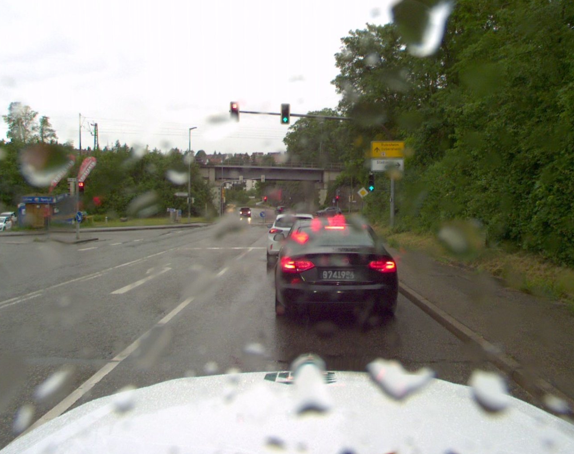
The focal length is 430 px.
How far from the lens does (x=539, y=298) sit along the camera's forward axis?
7203mm

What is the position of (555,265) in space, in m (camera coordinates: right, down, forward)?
(5.39, 0.75, 8.64)

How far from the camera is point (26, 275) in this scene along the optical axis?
11036 mm

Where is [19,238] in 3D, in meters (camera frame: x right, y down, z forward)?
(-17.07, 0.69, 27.88)

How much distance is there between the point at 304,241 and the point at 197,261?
7.90 metres

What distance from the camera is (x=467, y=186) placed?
13240 millimetres

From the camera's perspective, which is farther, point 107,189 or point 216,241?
point 107,189

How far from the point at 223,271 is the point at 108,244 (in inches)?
473

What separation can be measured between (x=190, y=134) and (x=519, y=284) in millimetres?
41639

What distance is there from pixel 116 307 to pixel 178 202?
188 feet

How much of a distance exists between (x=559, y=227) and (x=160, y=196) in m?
58.4

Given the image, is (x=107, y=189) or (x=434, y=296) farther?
(x=107, y=189)

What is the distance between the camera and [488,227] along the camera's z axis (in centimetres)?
1144

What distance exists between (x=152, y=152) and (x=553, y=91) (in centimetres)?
6826

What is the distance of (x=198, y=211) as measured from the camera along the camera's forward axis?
63.9 metres

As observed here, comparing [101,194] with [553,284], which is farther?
[101,194]

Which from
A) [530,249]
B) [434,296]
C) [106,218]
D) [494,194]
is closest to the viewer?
[434,296]

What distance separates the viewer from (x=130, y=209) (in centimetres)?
5912

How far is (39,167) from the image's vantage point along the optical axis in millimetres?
62842

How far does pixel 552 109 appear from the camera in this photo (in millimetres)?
9043

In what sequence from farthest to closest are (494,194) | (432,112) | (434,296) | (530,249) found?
1. (432,112)
2. (494,194)
3. (530,249)
4. (434,296)

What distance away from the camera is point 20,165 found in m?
61.7

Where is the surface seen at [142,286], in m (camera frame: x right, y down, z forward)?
(-2.96, 1.18, 8.91)
